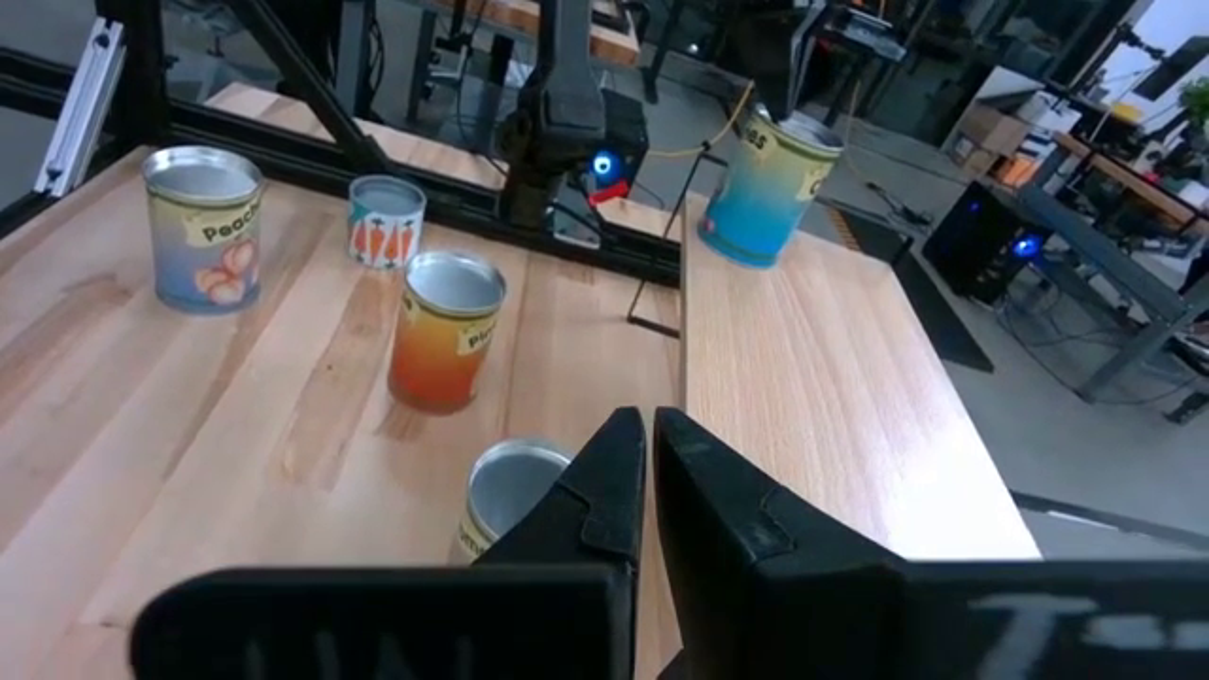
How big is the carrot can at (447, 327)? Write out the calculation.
Actual span ~ 11.2 cm
Edge pixels: (435, 410), (459, 253)
Span in pixels = sqrt((459 - 435)**2 + (410 - 253)**2) = 159 px
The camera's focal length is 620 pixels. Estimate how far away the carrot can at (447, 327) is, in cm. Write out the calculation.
Depth = focal length * actual span / span in pixels = 620 * 11.2 / 159 = 43.7 cm
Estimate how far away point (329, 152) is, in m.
0.62
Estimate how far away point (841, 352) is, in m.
0.40
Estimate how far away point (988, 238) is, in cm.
330.5
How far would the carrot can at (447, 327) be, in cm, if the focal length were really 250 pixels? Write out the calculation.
Depth = focal length * actual span / span in pixels = 250 * 11.2 / 159 = 17.6 cm
